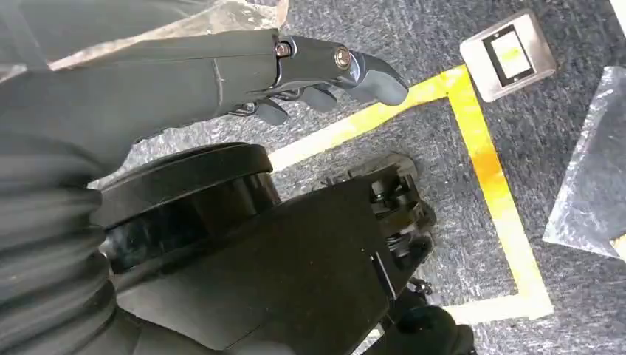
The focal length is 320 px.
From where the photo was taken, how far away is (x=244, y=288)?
0.150m

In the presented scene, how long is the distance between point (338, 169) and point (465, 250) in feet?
1.020

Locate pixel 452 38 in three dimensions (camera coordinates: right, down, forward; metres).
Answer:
(0.252, -0.264, 0.590)

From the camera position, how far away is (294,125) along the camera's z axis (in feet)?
2.399

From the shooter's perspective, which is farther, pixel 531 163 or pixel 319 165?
pixel 319 165

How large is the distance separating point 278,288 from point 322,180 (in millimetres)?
569

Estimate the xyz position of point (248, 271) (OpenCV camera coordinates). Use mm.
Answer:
(-34, 45, 153)

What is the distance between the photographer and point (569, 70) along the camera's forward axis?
537 mm

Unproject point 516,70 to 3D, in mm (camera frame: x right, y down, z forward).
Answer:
(354, -194, 561)

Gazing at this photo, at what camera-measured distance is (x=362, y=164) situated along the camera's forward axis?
0.688 m

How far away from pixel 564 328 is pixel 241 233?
72.4 cm

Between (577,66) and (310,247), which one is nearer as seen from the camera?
(310,247)

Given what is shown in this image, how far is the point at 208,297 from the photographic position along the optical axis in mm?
143

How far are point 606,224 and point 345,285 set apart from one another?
0.612 m

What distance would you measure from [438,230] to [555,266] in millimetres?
217

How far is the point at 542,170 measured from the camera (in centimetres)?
57.2

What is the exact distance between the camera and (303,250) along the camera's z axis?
6.95 inches

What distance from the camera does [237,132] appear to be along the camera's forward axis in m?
0.789

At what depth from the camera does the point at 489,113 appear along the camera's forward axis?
0.587m

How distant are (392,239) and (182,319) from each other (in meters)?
0.172

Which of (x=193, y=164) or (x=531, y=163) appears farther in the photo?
(x=531, y=163)
